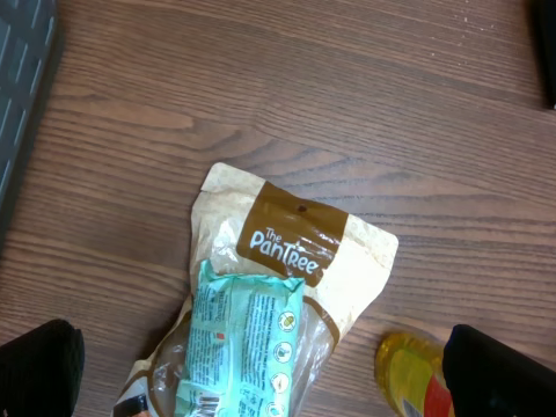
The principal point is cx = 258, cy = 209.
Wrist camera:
Where is the teal packet located with respect to the camera? Answer as x, y, z in cm, with axes x right, y down, z forward.
-1.0, 9.1, 24.1
Compute the offset of the yellow bottle from the fingertips (where they meet when closed) in the camera frame, x right, y down, z forward, in cm.
10.4, 7.8, 15.8
